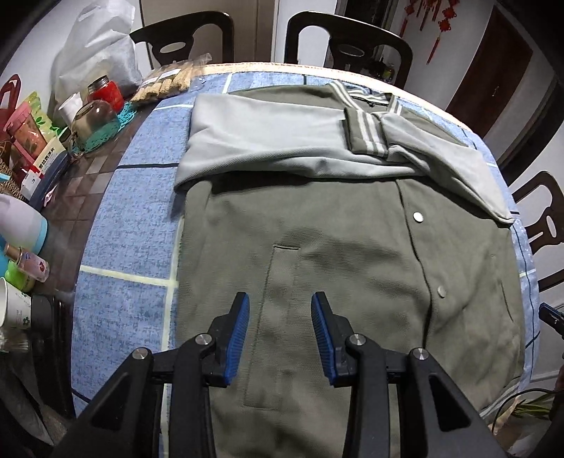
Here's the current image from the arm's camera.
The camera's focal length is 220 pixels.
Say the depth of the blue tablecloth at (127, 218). roughly 21.3 centimeters
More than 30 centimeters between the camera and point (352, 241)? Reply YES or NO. NO
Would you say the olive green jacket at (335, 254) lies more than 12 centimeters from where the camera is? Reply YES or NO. YES
